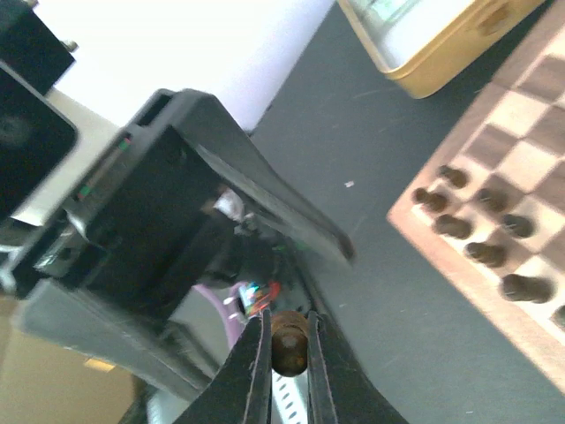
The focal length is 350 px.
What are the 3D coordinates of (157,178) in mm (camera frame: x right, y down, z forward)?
(-47, -13, 135)

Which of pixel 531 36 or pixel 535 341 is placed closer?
pixel 535 341

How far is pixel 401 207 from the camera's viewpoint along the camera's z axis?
0.321 metres

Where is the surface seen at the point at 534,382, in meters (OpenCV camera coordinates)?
(0.177, 0.117, 0.237)

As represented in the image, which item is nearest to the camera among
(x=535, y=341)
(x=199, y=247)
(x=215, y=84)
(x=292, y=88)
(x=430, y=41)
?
(x=199, y=247)

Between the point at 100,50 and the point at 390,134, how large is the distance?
43.9 cm

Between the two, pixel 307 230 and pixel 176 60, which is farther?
pixel 176 60

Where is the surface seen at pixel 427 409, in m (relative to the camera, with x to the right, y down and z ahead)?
(0.125, 0.165, 0.287)

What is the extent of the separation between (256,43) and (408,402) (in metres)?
0.556

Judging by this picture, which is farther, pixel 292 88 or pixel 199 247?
pixel 292 88

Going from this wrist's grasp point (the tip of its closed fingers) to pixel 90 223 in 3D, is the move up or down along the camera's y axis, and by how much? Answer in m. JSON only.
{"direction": "up", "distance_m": 0.029}

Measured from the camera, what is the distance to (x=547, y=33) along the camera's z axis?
256mm

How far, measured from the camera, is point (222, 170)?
0.131 m

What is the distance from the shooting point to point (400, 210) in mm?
322

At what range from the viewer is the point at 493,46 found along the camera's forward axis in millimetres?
311

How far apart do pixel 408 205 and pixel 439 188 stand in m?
0.031

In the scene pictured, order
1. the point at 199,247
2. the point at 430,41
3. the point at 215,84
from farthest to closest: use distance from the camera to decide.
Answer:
the point at 215,84
the point at 430,41
the point at 199,247

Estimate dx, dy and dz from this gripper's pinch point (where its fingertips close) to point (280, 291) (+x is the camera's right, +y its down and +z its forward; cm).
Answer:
(-0.1, 6.9, 35.4)

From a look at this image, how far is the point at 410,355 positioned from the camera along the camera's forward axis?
30.9 cm

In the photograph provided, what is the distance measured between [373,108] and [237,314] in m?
0.344

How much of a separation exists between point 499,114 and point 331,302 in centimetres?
24.6

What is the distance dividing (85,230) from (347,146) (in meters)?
0.353

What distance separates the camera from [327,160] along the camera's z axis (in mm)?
451

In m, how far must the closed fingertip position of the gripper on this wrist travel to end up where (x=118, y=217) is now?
0.078

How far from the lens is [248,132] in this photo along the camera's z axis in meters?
0.687

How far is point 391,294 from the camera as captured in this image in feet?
1.103

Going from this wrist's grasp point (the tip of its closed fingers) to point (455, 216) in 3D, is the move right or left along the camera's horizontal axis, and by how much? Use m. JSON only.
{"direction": "right", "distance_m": 0.141}
